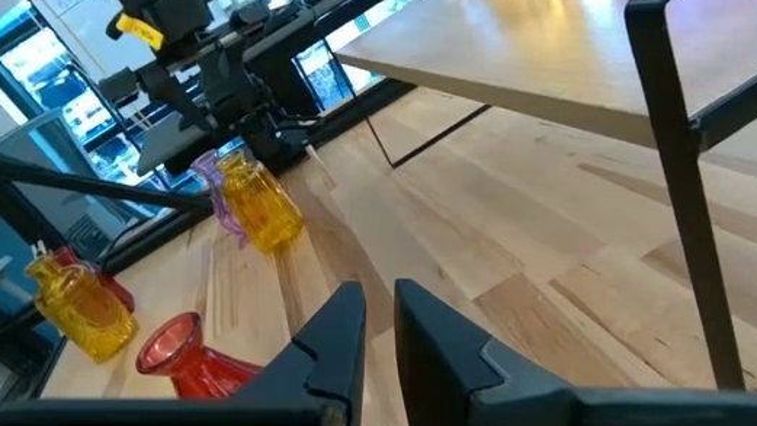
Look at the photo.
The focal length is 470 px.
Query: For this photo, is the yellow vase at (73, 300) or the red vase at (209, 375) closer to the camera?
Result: the red vase
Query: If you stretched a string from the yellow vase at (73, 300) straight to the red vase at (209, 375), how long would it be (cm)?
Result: around 32 cm
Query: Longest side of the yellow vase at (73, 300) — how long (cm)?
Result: around 13 cm
